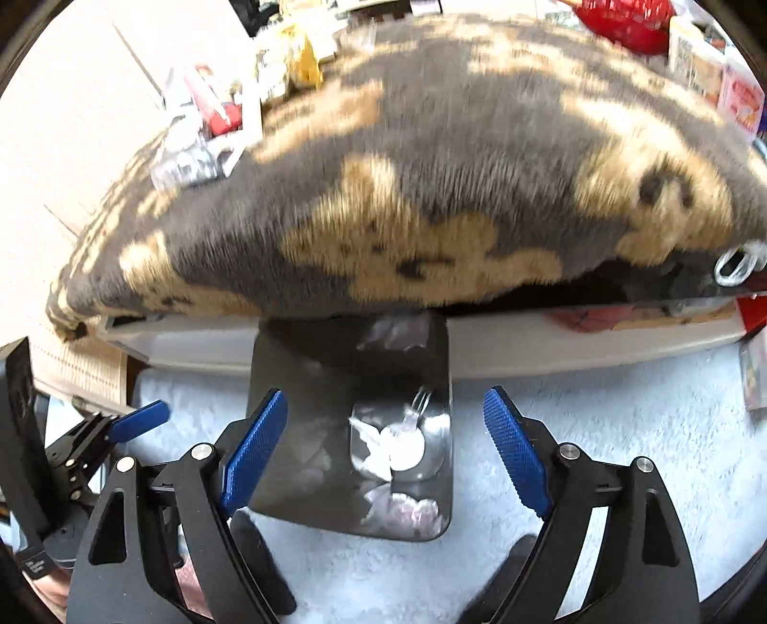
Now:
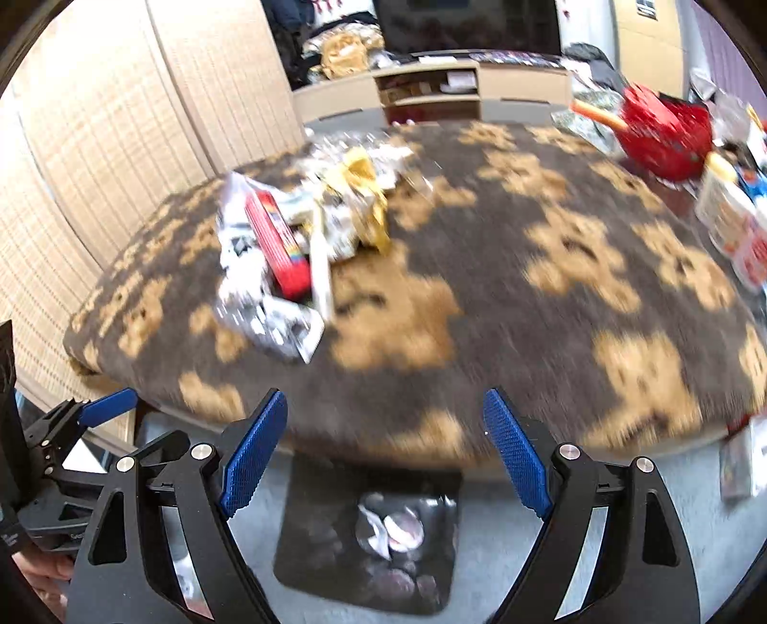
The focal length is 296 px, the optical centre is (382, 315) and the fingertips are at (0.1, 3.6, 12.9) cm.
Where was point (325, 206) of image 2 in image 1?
[259, 64]
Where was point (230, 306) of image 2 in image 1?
[164, 161]
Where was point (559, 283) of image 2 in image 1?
[505, 68]
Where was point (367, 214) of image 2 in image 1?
[298, 57]
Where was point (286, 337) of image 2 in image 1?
[212, 164]
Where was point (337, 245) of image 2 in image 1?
[269, 88]
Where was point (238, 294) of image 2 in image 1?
[171, 146]
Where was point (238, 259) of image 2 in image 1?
[175, 121]
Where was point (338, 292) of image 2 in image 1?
[268, 122]
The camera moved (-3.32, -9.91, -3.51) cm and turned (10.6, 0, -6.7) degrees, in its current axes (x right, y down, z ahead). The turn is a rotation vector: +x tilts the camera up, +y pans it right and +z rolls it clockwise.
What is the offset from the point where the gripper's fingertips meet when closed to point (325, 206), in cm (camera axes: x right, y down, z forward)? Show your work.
Same point in image 1: (259, 64)
Lens distortion: too large to triangulate
Depth by eye ≈ 24.1 cm
Right of the camera ≈ -5.0 cm
Down from the camera ≈ -9.5 cm
Offset = (right, down, depth) − fingertips = (-5.0, -9.5, 24.1) − (0.1, 3.6, 12.9) = (-5.1, -13.1, 11.2) cm
Between the fingers? no
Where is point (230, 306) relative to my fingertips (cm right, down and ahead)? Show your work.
Same point in image 1: (164, 161)
Lens distortion: too large to triangulate
Depth by eye ≈ 21.4 cm
Right of the camera ≈ -12.1 cm
Down from the camera ≈ -0.7 cm
Offset = (right, down, depth) − fingertips = (-12.1, -0.7, 21.4) − (0.1, 3.6, 12.9) = (-12.2, -4.3, 8.5) cm
Between the fingers? no
